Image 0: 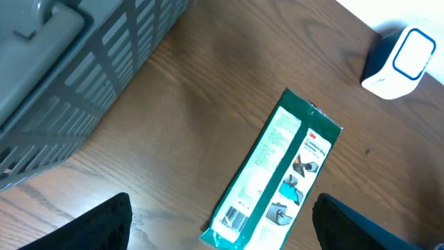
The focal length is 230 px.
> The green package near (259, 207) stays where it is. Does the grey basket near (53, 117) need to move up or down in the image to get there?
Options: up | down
down
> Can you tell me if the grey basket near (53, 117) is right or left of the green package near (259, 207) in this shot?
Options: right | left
left
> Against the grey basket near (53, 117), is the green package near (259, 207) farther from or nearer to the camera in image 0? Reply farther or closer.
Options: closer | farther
farther
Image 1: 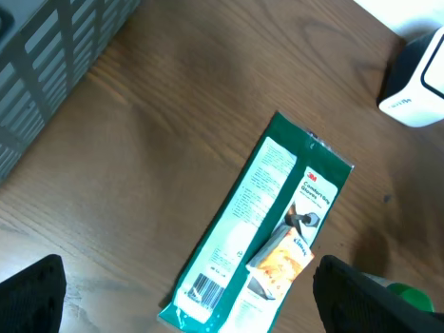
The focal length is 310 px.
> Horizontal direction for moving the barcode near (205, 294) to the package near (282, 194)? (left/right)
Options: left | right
right
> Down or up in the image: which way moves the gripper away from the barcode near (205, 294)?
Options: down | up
up
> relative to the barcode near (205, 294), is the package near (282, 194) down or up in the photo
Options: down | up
up
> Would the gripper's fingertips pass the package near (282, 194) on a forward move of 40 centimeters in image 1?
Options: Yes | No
Yes
